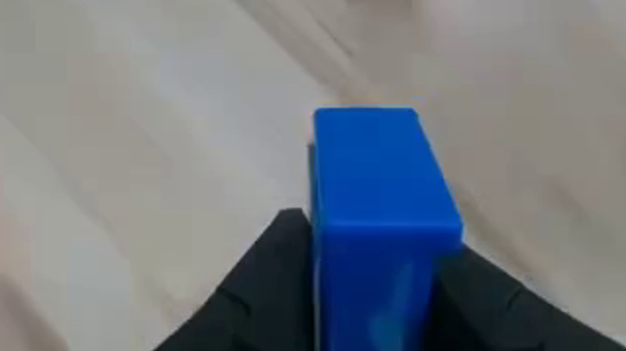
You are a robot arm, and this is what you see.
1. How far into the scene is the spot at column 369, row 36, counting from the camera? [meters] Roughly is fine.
In camera coordinates, the spot at column 369, row 36 has a depth of 0.17 meters.
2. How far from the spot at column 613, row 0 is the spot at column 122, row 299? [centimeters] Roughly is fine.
Taking depth into account, the spot at column 122, row 299 and the spot at column 613, row 0 are 17 centimeters apart.
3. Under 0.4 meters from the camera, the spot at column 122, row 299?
yes
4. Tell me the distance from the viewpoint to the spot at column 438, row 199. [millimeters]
The depth of the spot at column 438, row 199 is 81 millimeters.
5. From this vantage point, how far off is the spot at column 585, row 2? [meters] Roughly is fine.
The distance from the camera to the spot at column 585, row 2 is 0.15 meters.
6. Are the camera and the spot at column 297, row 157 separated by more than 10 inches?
no
